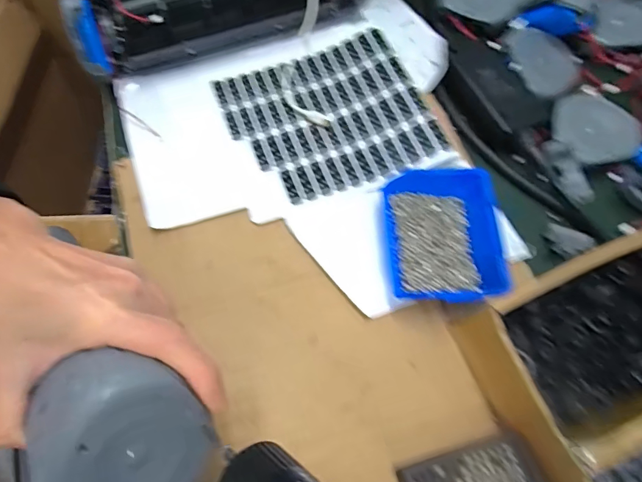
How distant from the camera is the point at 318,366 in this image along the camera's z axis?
338 millimetres

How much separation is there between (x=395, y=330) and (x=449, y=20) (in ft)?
1.161

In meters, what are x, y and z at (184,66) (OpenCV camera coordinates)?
(-0.147, -0.186, 0.434)

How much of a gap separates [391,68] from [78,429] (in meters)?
0.410

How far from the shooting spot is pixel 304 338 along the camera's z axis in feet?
1.133

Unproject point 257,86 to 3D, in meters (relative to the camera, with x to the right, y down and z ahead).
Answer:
(-0.068, -0.160, 0.436)

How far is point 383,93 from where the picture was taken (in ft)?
1.423

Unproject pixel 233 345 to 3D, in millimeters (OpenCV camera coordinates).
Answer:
(-73, 84, 337)

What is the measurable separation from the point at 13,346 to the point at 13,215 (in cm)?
7.4

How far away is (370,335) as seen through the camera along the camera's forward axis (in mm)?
352

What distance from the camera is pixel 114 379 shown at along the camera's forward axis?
17.9cm

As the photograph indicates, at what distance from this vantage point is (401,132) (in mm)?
420

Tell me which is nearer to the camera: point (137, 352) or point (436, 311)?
point (137, 352)

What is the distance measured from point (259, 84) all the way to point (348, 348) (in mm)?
278

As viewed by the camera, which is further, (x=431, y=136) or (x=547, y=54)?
(x=547, y=54)

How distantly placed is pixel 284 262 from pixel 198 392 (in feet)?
0.602

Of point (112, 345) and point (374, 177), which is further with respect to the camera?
point (374, 177)

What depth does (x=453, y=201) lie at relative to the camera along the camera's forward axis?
0.396 m

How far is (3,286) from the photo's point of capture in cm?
19.6

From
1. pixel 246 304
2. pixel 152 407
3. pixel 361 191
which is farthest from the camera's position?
pixel 361 191

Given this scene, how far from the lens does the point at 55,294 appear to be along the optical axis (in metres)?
0.193

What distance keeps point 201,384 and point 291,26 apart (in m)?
0.394

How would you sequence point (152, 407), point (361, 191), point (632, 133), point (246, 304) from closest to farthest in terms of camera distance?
point (152, 407) < point (246, 304) < point (361, 191) < point (632, 133)
